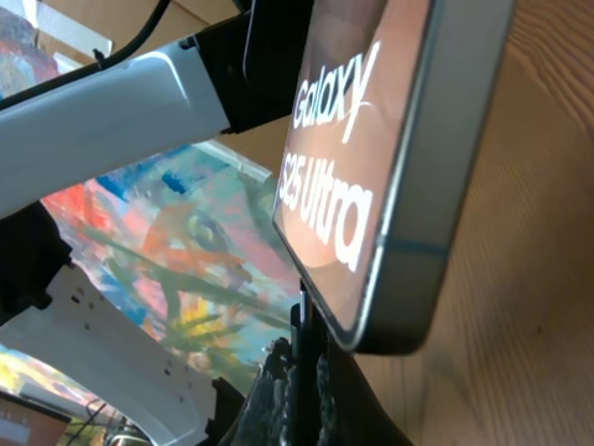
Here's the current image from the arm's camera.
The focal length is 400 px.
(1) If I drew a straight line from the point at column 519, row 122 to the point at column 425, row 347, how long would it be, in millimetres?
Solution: They're about 262 mm apart.
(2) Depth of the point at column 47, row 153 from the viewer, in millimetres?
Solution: It's roughly 233 mm from the lens.
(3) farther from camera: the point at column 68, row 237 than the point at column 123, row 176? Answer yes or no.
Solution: Yes.
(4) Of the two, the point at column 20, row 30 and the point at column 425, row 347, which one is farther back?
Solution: Looks like the point at column 20, row 30.
